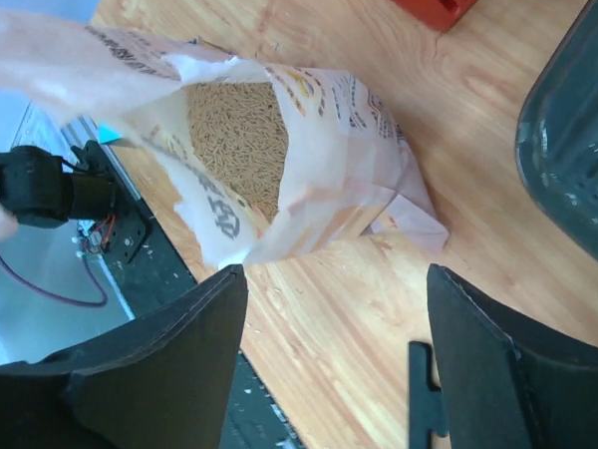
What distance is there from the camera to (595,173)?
0.736ft

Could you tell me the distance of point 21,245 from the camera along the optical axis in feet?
2.584

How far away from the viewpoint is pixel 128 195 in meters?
0.606

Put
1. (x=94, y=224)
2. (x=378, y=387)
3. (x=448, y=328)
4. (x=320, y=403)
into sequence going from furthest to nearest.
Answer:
(x=94, y=224), (x=320, y=403), (x=378, y=387), (x=448, y=328)

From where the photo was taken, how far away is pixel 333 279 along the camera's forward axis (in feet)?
1.352

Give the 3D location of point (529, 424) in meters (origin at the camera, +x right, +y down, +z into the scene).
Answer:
(0.037, 0.032, 0.064)

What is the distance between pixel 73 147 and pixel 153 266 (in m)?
0.243

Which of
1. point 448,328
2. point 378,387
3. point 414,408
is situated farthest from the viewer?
point 378,387

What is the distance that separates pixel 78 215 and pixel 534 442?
1.979 feet

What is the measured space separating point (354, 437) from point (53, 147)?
650 mm

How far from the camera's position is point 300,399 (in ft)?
1.417

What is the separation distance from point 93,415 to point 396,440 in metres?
0.369

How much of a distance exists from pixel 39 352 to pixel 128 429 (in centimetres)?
80.4

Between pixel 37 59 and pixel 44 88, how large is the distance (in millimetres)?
22

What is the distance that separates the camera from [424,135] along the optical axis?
14.20 inches

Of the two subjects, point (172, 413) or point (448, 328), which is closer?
point (172, 413)

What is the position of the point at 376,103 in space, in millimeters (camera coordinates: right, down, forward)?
(59, -92, 321)

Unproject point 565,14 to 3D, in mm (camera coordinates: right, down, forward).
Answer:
(197, -155, 297)

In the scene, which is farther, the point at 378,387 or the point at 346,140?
the point at 378,387

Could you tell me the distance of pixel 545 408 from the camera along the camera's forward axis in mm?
60

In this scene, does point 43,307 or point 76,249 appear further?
point 43,307

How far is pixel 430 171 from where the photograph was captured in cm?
35.7

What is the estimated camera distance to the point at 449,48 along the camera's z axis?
349mm
